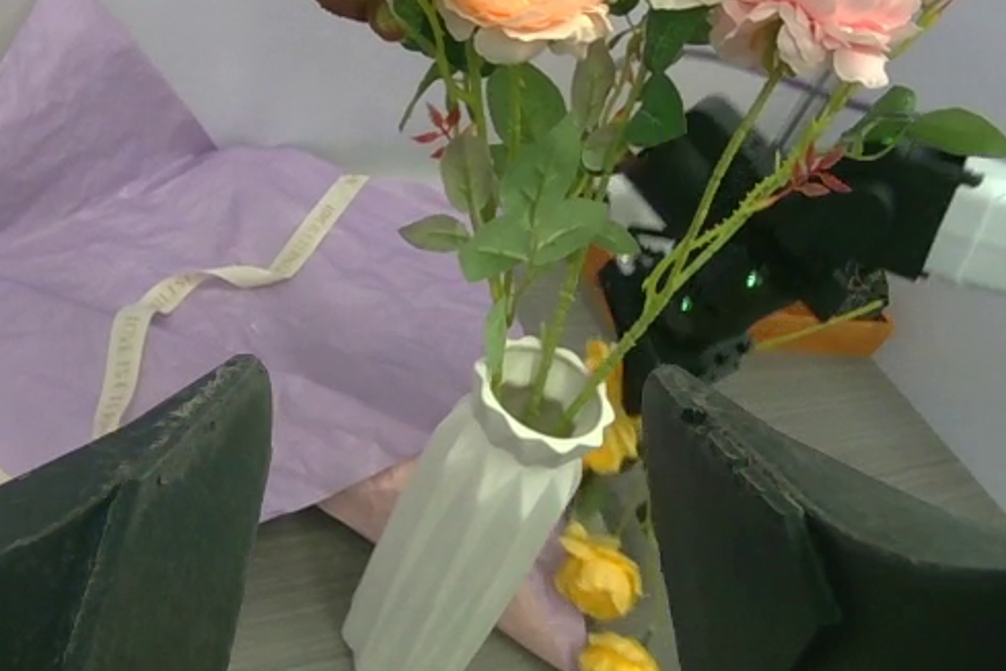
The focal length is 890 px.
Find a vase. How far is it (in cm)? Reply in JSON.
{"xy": [488, 495], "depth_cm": 42.0}
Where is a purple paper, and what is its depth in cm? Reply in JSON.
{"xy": [83, 198], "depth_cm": 72.3}
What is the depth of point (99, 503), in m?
0.08
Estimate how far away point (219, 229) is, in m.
0.79
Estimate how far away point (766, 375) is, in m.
0.91
